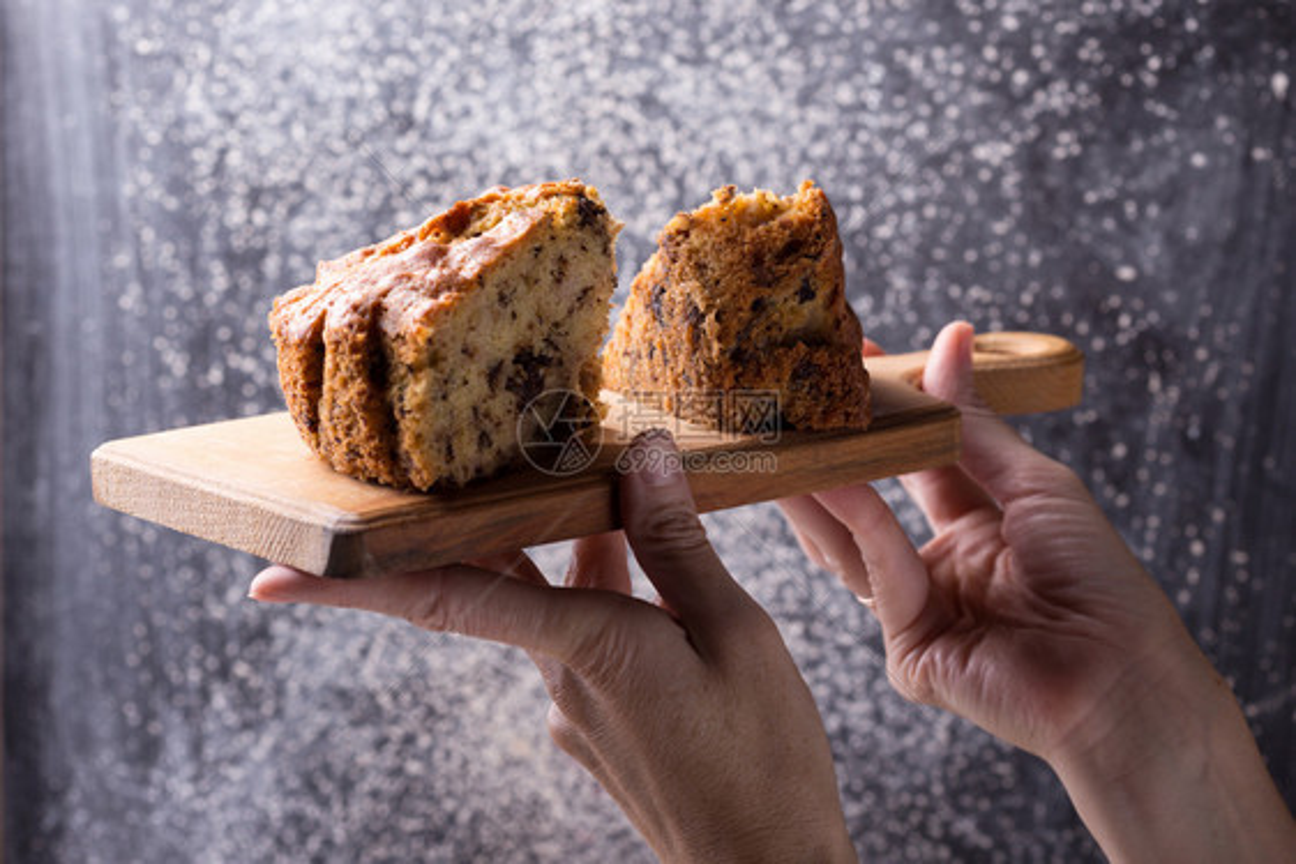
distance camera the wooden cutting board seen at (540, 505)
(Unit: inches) approximately 22.9 inches
